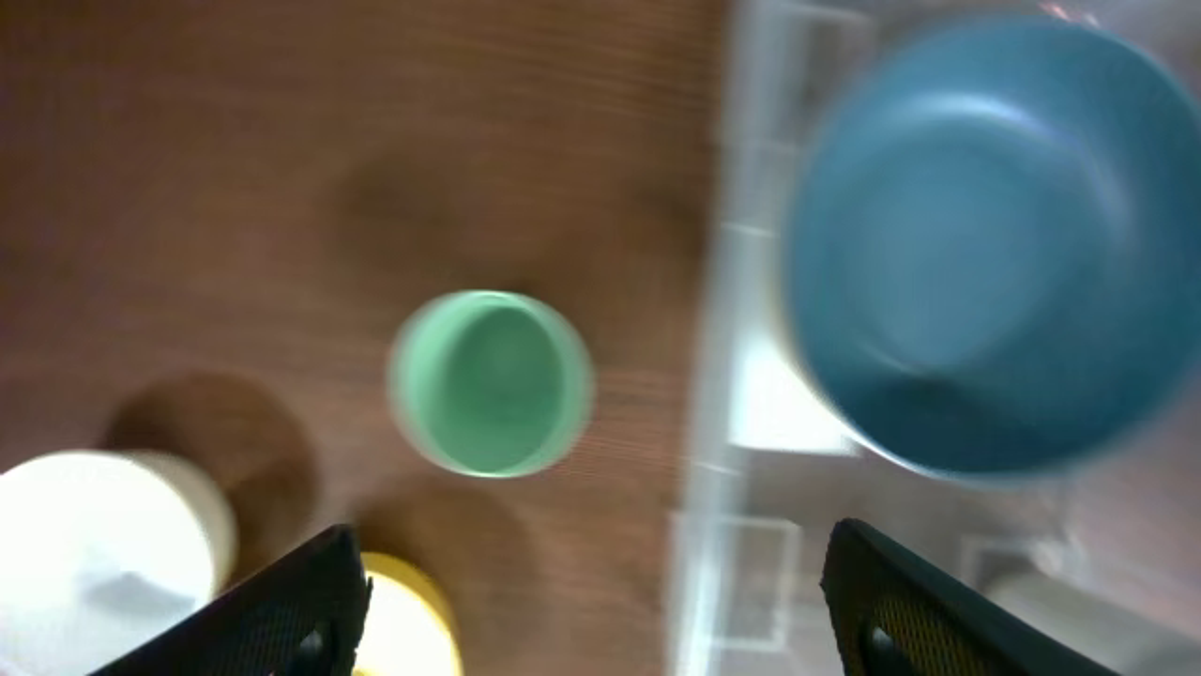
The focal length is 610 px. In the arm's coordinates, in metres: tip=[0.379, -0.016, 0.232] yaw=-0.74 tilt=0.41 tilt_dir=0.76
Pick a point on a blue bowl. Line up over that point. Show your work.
Blue bowl: pixel (995, 237)
Where the gripper would land: (586, 380)
Gap right in the image: about 0.210 m
Gap up in the image: about 0.078 m
Image right, in the arm's axes = (cos(yaw), sin(yaw)) = (cos(-0.74), sin(-0.74)) = (0.738, -0.674)
Image up, in the arm's axes = (-sin(yaw), cos(yaw)) = (0.674, 0.738)
Move = gap right * image right + gap up * image up = 0.210 * (0.738, -0.674) + 0.078 * (0.674, 0.738) = (0.208, -0.084) m
Goal = tip + move = (0.379, -0.016) + (0.208, -0.084) = (0.587, -0.100) m
Length of the move = sqrt(0.208^2 + (-0.084)^2) = 0.224 m
Lined up before the move (within 0.02 m)? 0.224 >= 0.02, so no
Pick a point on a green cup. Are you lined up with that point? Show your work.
Green cup: pixel (490, 368)
Where the gripper would land: (586, 380)
Gap right in the image: about -0.052 m
Gap up in the image: about 0.007 m
Image right, in the arm's axes = (cos(yaw), sin(yaw)) = (cos(-0.74), sin(-0.74)) = (0.738, -0.674)
Image up, in the arm's axes = (-sin(yaw), cos(yaw)) = (0.674, 0.738)
Move = gap right * image right + gap up * image up = -0.052 * (0.738, -0.674) + 0.007 * (0.674, 0.738) = (-0.034, 0.040) m
Goal = tip + move = (0.379, -0.016) + (-0.034, 0.040) = (0.345, 0.024) m
Length of the move = sqrt((-0.034)^2 + 0.040^2) = 0.052 m
Lined up (within 0.02 m)? 0.052 >= 0.02, so no
